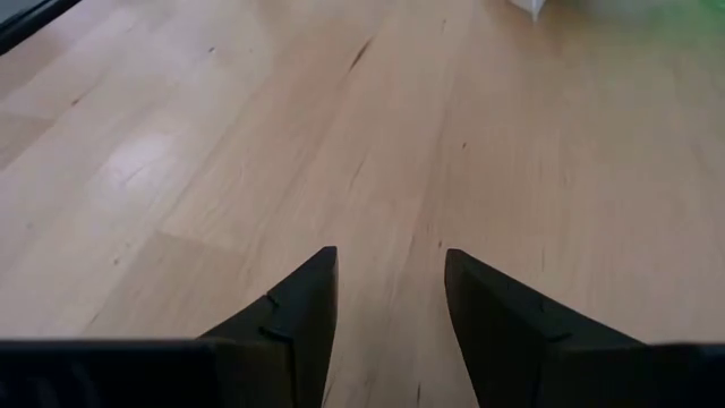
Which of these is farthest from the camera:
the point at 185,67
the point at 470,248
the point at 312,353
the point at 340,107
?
the point at 185,67

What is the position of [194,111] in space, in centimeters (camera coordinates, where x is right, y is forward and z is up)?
(-8.0, 17.7, 4.4)

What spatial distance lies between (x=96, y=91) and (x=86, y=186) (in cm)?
7.2

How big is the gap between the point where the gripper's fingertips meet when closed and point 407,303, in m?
0.013

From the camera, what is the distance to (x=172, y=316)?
11.7 cm

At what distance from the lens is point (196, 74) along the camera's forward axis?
196 millimetres

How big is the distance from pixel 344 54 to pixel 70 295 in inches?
6.22

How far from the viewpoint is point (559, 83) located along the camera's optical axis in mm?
164

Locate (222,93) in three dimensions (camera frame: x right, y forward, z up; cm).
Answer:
(-6.9, 18.4, 5.5)

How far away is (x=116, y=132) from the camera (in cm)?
17.4

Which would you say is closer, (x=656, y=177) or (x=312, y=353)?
(x=312, y=353)

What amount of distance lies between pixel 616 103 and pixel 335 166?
0.396 feet

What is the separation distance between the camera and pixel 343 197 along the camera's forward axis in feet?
0.455

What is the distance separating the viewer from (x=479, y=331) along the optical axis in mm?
83

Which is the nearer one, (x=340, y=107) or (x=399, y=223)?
(x=399, y=223)

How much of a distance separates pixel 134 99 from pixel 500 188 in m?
0.182

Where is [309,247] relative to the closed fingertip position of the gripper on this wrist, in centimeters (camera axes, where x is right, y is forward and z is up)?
(-2.8, 1.8, 0.3)

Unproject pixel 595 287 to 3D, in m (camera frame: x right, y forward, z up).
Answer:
(0.071, 0.110, -0.025)

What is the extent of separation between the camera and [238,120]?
0.558 ft

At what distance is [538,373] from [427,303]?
52 mm

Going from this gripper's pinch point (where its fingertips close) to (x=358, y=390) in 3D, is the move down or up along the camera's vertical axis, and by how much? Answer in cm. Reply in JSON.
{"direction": "down", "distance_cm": 3.2}

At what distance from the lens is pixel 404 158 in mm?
147

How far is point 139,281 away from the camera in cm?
12.6

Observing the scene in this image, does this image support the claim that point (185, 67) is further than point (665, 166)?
Yes

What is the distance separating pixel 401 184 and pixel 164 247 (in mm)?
90

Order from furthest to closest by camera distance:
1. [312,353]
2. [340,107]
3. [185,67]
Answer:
[185,67], [340,107], [312,353]

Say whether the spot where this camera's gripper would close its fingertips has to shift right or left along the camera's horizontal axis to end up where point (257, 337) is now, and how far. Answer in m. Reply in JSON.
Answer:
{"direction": "left", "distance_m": 0.027}
